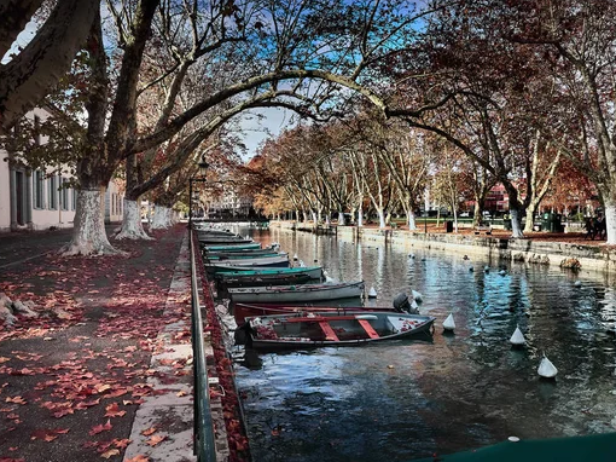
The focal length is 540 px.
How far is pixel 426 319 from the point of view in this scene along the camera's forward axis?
11.9m

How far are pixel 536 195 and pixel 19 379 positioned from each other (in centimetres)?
4273

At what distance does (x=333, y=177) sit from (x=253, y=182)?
25.1 m

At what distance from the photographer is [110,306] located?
9602 millimetres

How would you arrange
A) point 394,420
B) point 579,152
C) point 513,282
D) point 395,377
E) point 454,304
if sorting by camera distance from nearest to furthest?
1. point 394,420
2. point 395,377
3. point 454,304
4. point 513,282
5. point 579,152

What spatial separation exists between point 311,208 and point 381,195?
22.3m

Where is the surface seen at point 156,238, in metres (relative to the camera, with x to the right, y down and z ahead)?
(-8.85, 0.46, 31.66)

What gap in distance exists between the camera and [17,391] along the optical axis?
5.19 m

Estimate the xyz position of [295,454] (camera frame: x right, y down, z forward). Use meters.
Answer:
(-0.15, 2.71, 6.56)

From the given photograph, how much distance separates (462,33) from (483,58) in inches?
65.7

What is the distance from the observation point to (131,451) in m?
3.89

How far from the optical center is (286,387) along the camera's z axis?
29.7 ft

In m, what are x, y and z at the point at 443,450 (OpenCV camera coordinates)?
(1.67, 2.69, 6.62)

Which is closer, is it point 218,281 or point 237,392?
point 237,392

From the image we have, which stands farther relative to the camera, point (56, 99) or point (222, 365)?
point (56, 99)

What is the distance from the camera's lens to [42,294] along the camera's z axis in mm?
10519

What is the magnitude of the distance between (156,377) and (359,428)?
3046 mm

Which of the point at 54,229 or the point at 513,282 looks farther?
the point at 54,229

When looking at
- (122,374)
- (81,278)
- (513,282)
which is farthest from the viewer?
(513,282)

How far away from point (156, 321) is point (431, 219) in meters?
71.9

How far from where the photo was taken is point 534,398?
858 cm

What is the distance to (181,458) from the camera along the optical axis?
3800mm

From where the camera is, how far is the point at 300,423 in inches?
296
